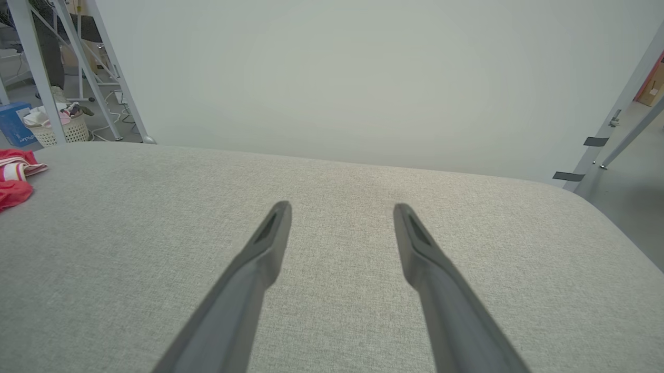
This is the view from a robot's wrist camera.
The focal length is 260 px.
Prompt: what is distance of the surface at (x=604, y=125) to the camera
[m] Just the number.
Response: 0.510

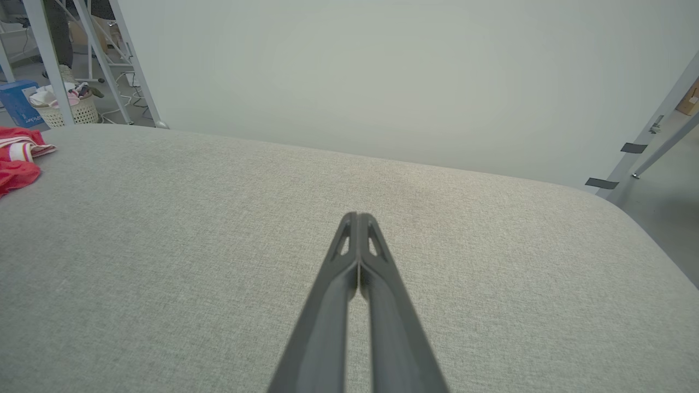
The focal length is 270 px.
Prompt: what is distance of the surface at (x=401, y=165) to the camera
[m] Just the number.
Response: 0.447

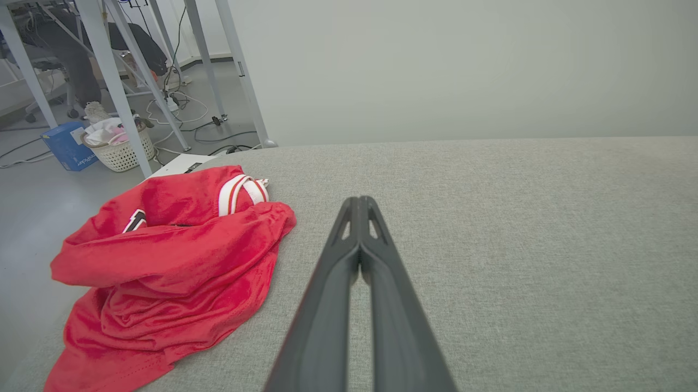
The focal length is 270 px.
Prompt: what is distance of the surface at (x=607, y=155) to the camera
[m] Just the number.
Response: 0.369

